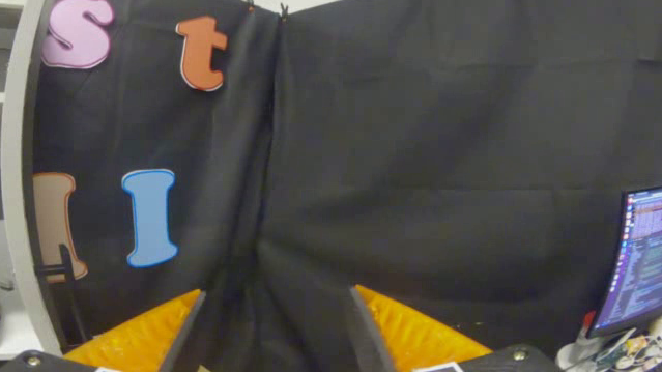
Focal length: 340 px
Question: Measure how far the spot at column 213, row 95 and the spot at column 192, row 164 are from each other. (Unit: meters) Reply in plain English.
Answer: The direct distance between the spot at column 213, row 95 and the spot at column 192, row 164 works out to 0.237 m.

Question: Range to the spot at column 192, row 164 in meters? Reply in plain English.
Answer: Seen from the camera, the spot at column 192, row 164 lies at a depth of 0.835 m.

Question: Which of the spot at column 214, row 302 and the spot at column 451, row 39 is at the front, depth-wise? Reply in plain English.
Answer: Of the spot at column 214, row 302 and the spot at column 451, row 39, nearest the camera position is the spot at column 451, row 39.

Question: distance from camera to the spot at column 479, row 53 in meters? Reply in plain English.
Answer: From the viewpoint of this photo, the spot at column 479, row 53 is 0.779 m away.

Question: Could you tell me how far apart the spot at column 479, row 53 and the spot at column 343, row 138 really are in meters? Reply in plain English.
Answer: As the crow flies, the spot at column 479, row 53 to the spot at column 343, row 138 is 0.473 m.

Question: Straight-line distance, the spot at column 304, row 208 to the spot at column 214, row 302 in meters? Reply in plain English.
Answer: The distance separating the spot at column 304, row 208 and the spot at column 214, row 302 is roughly 0.441 m.

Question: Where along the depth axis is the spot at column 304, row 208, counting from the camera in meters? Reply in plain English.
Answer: In camera coordinates, the spot at column 304, row 208 has a depth of 0.953 m.

